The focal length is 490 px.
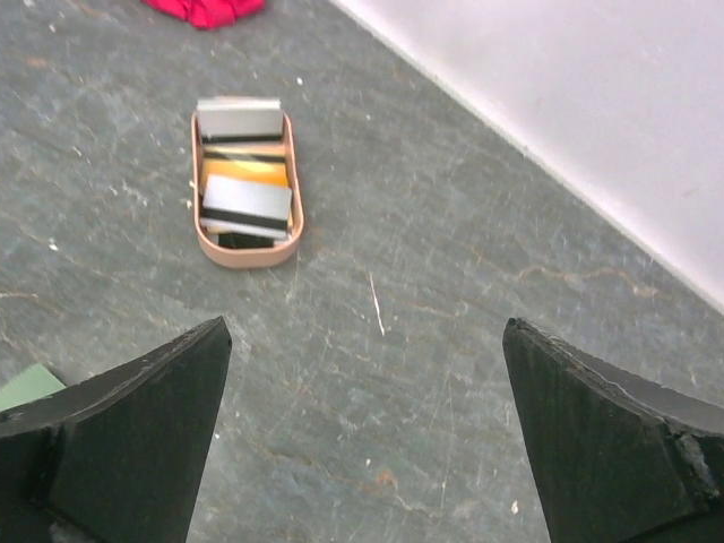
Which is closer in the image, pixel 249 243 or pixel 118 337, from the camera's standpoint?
pixel 118 337

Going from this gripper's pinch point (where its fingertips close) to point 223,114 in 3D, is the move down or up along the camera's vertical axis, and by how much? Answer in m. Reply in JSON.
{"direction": "up", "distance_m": 0.179}

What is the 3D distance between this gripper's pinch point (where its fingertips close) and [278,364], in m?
0.325

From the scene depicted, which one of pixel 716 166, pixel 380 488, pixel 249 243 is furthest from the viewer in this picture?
pixel 716 166

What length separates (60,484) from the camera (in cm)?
6.9

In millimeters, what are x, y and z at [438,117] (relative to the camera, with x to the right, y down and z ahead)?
(101, -204, 644)

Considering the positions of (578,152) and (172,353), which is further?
(578,152)

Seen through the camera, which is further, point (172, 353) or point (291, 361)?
point (291, 361)

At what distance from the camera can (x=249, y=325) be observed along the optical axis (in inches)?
18.38

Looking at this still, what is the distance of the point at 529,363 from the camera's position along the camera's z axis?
0.125 metres

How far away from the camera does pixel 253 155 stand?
0.536 metres

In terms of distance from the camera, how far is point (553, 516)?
0.110 metres

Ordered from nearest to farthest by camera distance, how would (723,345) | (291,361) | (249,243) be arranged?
(291,361)
(249,243)
(723,345)

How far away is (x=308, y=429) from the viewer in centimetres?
43.7

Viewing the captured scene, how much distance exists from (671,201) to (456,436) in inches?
15.50

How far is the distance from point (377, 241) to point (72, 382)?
316 millimetres

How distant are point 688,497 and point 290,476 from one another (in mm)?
397

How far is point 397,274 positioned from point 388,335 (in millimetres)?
71

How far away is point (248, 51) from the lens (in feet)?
2.037

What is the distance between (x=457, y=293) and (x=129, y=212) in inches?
13.76

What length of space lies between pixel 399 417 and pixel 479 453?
0.083 meters

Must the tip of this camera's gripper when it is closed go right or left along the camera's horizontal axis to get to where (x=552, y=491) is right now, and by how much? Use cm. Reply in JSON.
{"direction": "right", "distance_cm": 4.3}

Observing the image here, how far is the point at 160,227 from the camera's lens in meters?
0.491

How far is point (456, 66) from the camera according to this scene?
662mm

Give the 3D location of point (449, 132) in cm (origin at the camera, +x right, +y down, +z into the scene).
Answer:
(11.5, -18.1, 63.6)

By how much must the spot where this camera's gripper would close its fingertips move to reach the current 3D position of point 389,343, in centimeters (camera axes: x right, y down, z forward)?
(2.7, 5.5, 34.0)

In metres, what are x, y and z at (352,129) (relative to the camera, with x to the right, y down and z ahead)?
(-0.012, -0.174, 0.601)
